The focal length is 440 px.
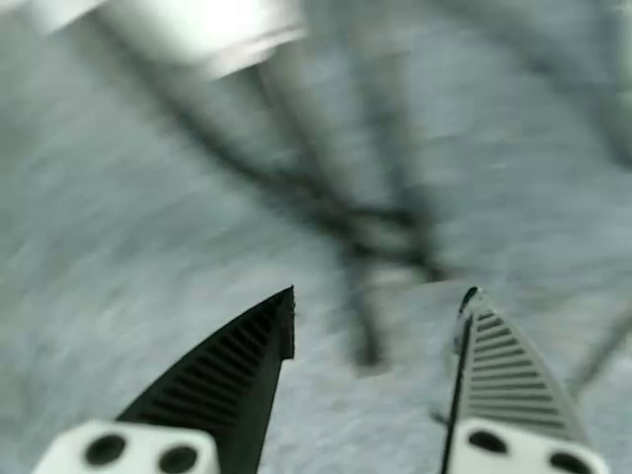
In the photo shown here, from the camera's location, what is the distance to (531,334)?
0.176 metres

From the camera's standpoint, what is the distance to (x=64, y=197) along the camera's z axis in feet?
0.471

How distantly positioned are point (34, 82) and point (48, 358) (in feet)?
0.365

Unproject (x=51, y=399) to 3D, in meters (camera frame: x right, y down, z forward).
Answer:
(-0.113, 0.070, 0.193)

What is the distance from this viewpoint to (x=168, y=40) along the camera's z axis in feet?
0.393

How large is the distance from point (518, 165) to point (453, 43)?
43 millimetres

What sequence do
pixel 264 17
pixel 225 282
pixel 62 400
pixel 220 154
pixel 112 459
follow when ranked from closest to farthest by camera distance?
pixel 112 459 < pixel 264 17 < pixel 220 154 < pixel 225 282 < pixel 62 400

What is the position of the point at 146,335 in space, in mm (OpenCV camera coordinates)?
(-65, 38, 174)

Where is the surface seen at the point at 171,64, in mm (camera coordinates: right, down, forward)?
(-39, -48, 123)

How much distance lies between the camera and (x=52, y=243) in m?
0.152

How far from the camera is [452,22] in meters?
0.118

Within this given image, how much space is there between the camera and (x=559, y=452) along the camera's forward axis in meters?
0.071

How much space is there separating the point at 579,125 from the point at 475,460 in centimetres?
10.7

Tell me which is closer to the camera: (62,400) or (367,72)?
(367,72)

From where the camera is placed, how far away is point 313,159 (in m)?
0.136

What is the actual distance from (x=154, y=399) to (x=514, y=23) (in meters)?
0.125

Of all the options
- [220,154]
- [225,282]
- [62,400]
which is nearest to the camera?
[220,154]

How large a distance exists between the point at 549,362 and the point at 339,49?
150 mm

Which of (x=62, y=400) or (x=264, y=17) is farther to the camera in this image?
(x=62, y=400)

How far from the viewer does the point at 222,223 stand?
0.149 m

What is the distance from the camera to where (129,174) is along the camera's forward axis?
140mm

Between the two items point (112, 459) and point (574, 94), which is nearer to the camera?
point (112, 459)
